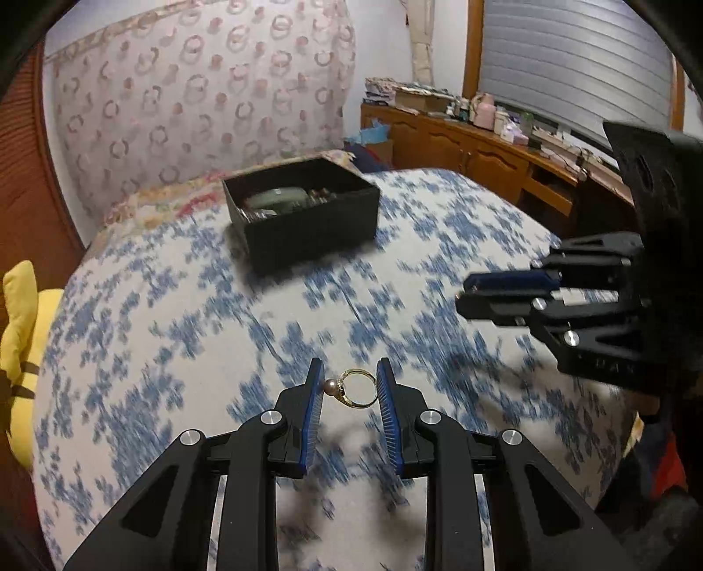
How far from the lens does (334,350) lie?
0.180m

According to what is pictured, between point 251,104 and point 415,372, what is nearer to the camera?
point 415,372

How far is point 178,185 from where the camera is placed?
3.441 ft

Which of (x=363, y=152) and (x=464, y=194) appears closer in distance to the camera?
(x=464, y=194)

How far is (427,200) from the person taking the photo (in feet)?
1.148

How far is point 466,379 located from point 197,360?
0.619 ft

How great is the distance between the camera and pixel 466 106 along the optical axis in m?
1.382

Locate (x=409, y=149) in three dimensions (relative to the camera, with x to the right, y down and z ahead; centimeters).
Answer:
(40.0, -102.5, 163.2)

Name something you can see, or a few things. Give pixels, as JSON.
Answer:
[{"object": "pearl ring", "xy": [356, 388]}]

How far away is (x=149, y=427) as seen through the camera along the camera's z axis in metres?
0.127

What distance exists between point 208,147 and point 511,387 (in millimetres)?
2120

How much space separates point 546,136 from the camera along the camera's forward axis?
108.2 cm

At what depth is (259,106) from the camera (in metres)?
1.513

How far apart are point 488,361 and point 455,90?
7.068 feet

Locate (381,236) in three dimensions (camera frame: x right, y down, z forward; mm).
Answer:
(32, -66, 278)

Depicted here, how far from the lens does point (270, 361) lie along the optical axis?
6.78 inches

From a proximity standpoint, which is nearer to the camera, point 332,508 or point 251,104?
point 332,508

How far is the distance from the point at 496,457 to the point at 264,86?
2.175 meters
